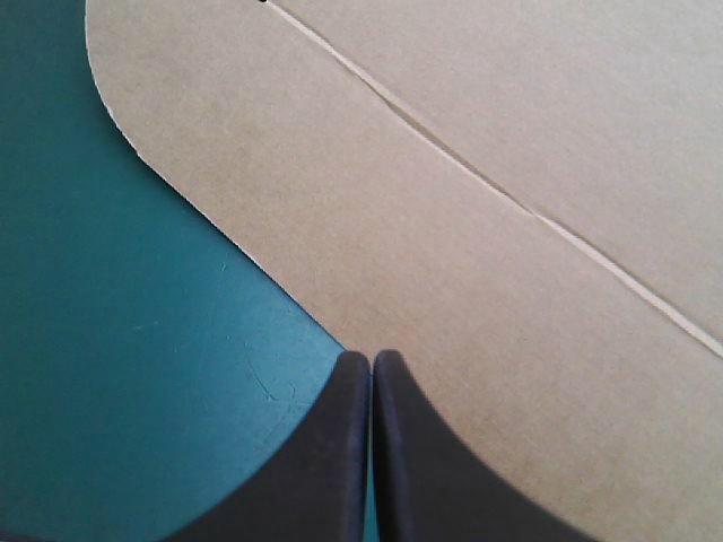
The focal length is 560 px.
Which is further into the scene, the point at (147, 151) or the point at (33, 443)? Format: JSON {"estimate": "point at (147, 151)"}
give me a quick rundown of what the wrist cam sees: A brown, cardboard-like sheet with a diagonal crease fills much of the view, lying against a dark teal surface. Two dark tapered gripper fingers come up from the bottom edge, nearly touching each other.
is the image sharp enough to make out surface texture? Yes, it's reasonably sharp, and the fine grain of the tan surface shows up.
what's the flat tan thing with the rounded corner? It looks like a sheet or flap of brown cardboard with a crease running across it.
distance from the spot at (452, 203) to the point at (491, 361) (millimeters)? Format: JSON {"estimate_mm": 78}
